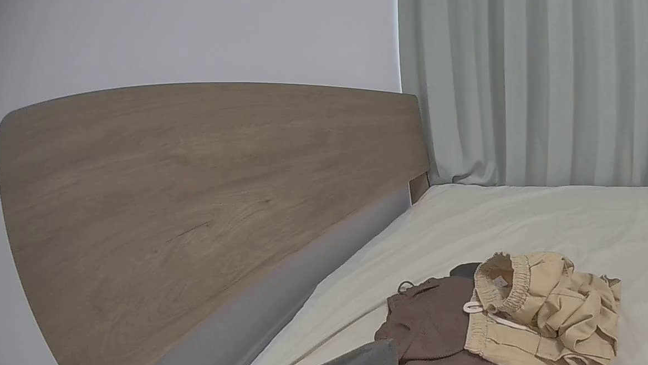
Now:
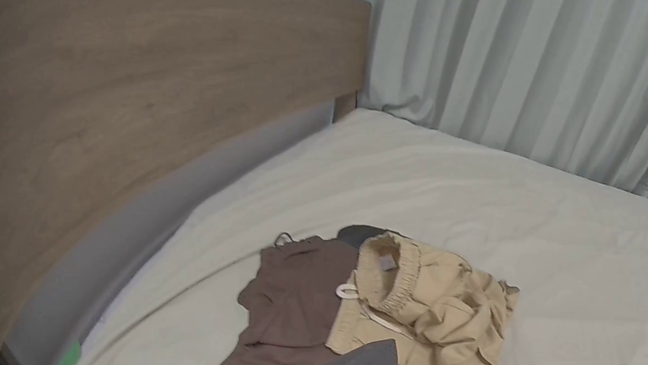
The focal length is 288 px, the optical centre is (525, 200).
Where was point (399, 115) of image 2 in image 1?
[469, 182]
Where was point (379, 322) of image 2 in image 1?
[505, 323]
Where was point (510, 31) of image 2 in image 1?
[539, 80]
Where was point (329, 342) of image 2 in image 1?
[467, 346]
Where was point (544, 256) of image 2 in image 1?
[635, 254]
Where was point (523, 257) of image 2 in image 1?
[615, 259]
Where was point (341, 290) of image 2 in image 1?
[467, 307]
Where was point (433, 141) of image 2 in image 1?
[505, 194]
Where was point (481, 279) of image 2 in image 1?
[583, 279]
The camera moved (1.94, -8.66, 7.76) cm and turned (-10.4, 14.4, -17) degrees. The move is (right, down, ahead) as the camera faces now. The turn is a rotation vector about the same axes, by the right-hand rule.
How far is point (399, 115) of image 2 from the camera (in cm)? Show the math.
Match in image 1: (469, 182)
Lens distortion: too large to triangulate
Depth ~ 123.5 cm
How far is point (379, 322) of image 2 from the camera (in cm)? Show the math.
Match in image 1: (505, 323)
Lens distortion: too large to triangulate
Depth ~ 35.8 cm
